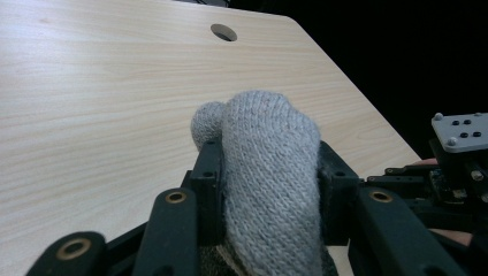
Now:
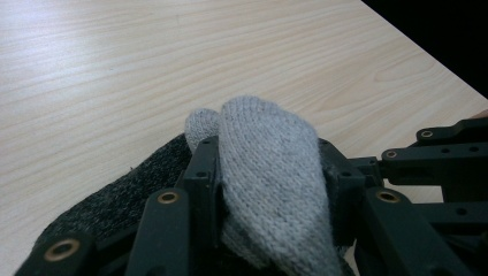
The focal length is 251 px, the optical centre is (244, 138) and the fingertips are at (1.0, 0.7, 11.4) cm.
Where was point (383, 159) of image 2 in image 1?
[367, 181]
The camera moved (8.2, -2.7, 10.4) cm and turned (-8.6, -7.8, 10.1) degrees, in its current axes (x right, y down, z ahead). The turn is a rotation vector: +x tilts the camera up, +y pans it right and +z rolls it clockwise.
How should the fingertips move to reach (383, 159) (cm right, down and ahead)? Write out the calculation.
In image 1: (367, 181)
Lens distortion: small
Without the rotation = (367, 181) rotated by (8.6, 7.8, -10.1) degrees = (414, 118)
Disparity in y = 118 − 159 = -41 px
Pixels from centre = 118 − 138 = -20 px
Depth = (focal length × move down − pixels from centre × move ahead) / disparity = (251 × (-2.7) − (-20) × 10.4) / (-41) = (-677.7 − (-208)) / (-41) = -469.7 / (-41) = 11.5 cm
Right of the camera = (x − centre x) × depth / focal length = (383 − 244) × 11.5 / 251 = 6.4 cm
Down from the camera = (y − centre y) × depth / focal length = (159 − 138) × 11.5 / 251 = 1.0 cm
Offset = (right, down, depth) − fingertips = (6.4, 1.0, 11.5) − (1.0, 0.7, 11.4) = (5.4, 0.3, 0.1) cm
If I closed now, would that point be between the fingertips? no
